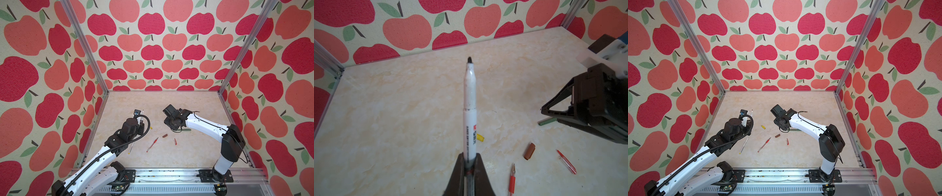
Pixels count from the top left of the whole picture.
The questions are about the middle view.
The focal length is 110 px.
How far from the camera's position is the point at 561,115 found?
0.572 ft

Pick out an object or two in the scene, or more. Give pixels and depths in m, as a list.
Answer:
- table (398, 101): 0.370 m

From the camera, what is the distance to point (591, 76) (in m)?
0.146

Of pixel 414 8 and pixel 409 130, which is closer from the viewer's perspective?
pixel 409 130

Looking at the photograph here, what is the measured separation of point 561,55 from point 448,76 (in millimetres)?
518

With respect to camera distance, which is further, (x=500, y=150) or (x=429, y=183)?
(x=500, y=150)

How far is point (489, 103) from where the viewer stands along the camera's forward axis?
14.44 inches

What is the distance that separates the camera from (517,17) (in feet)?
1.865

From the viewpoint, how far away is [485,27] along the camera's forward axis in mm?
557

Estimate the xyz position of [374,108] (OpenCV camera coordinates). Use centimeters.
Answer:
(-30.6, 3.8, 35.7)

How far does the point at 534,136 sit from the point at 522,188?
125 mm

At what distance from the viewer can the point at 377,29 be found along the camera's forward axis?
0.430m

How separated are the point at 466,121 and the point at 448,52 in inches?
19.36

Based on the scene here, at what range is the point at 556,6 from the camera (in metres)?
0.593

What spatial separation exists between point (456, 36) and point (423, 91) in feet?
1.049

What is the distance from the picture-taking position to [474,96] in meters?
0.077

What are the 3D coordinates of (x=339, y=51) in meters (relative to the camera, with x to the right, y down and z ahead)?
(-0.522, -0.168, 0.443)
